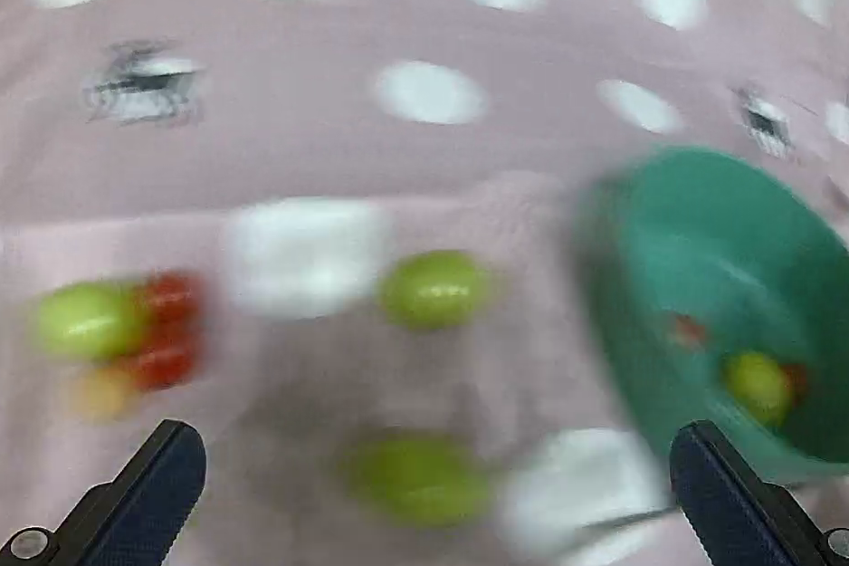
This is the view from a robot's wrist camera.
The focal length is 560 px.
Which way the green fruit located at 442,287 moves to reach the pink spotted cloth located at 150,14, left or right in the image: left.
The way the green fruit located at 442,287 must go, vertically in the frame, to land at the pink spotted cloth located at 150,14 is up.
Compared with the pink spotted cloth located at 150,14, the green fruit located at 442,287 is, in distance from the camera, closer.
